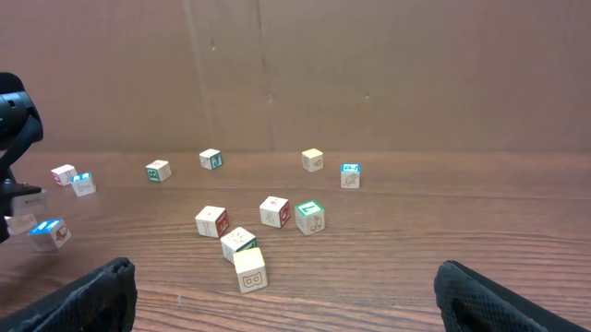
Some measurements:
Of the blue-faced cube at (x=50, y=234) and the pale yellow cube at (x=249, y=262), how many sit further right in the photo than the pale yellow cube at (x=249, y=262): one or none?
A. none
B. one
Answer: A
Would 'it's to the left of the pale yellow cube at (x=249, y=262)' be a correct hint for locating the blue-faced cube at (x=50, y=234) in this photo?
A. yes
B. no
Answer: A
